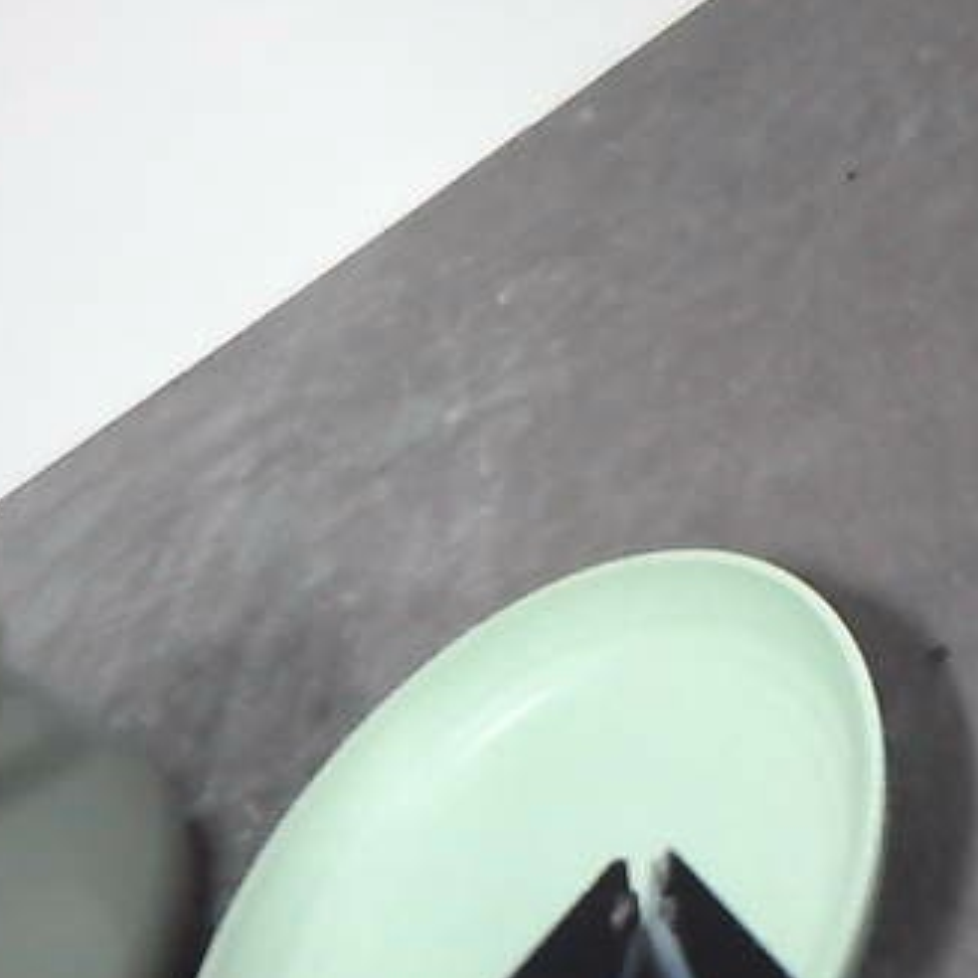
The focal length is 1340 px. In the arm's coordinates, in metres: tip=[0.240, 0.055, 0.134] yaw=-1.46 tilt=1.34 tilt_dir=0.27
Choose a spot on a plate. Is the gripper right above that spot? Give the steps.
Plate: at (532, 818)
Spot straight below the gripper: below the picture
Offset right in the picture ~ -0.105 m
Offset up in the picture ~ 0.160 m
Picture right, in the arm's axes = (cos(yaw), sin(yaw)) = (cos(-1.46), sin(-1.46)) = (0.111, -0.994)
Picture up, in the arm's axes = (-sin(yaw), cos(yaw)) = (0.994, 0.111)
Move = offset right * picture right + offset up * picture up = -0.105 * (0.111, -0.994) + 0.160 * (0.994, 0.111) = (0.147, 0.122) m
New position = tip + move = (0.240, 0.055) + (0.147, 0.122) = (0.387, 0.177) m
Length of the move = sqrt(0.147**2 + 0.122**2) = 0.191 m
Lined up (within 0.02 m)? 0.191 >= 0.02, so no
